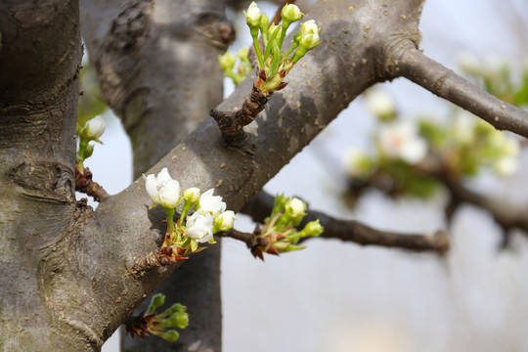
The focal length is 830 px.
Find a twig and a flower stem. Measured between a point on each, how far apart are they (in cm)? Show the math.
Twig: pixel (355, 229), depth ≈ 53.9 cm
Flower stem: pixel (258, 52), depth ≈ 36.7 cm
Offset across the image ≈ 10.8 cm
Depth offset = 53.9 - 36.7 = 17.2 cm
Total distance = √(offset across the image² + depth offset²) = √(10.8² + 17.2²) = 20.3 cm
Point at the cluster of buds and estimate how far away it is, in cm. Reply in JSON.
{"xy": [187, 222], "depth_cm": 36.6}
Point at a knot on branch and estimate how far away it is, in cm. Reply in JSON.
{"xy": [240, 116], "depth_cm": 37.4}
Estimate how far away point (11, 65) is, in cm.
33.0
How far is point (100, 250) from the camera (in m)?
0.367
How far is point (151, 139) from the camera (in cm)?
50.9
